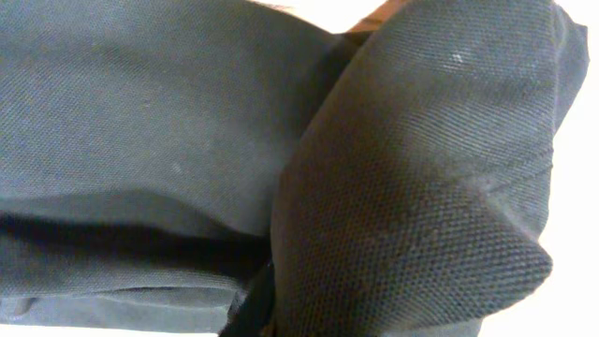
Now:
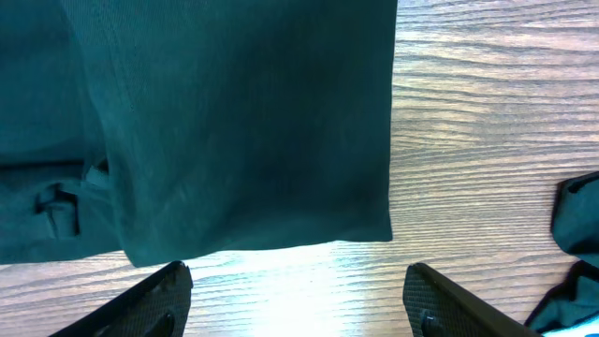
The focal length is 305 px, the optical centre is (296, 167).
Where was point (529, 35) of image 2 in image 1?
out of view
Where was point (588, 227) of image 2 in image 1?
out of view
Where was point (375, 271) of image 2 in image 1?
out of view
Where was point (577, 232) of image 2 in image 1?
out of view
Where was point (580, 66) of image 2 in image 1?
out of view
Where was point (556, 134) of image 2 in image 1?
out of view
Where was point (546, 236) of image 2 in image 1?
out of view
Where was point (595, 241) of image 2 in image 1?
out of view
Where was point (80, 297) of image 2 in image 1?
out of view
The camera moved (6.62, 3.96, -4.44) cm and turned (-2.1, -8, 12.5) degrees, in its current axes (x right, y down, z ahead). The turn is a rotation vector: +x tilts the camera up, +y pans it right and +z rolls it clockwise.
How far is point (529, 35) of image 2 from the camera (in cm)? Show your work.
In image 1: out of view, so can't triangulate
Estimated depth ≈ 16.9 cm
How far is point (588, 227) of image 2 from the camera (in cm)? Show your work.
In image 1: out of view, so can't triangulate
Estimated depth ≈ 22.1 cm
